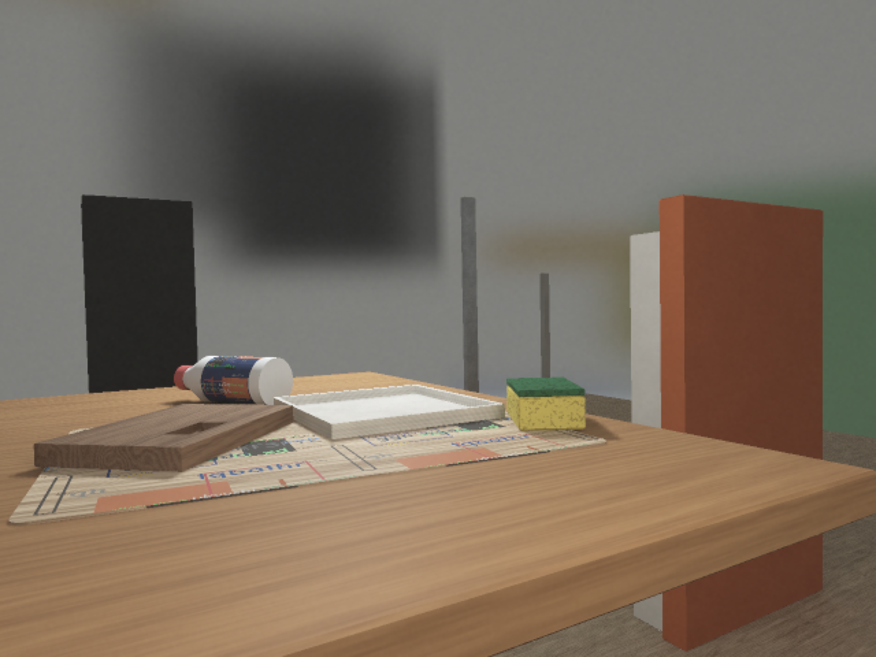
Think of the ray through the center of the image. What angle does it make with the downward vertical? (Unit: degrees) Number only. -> 88
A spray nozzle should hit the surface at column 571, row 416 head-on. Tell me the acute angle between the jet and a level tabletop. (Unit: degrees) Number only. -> 0
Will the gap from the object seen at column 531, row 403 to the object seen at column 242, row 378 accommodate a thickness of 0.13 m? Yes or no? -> yes
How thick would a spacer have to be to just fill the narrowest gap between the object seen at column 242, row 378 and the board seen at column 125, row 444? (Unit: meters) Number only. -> 0.07
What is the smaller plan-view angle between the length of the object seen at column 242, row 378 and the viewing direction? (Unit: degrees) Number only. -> 62
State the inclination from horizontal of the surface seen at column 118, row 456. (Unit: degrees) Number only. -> 90
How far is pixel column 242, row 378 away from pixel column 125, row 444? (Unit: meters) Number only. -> 0.25
